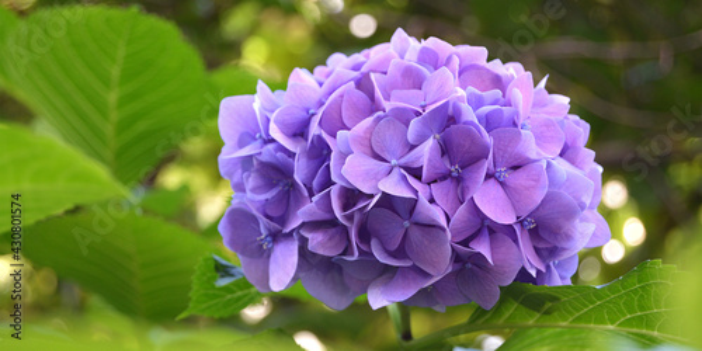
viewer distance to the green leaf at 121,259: 51.2 cm
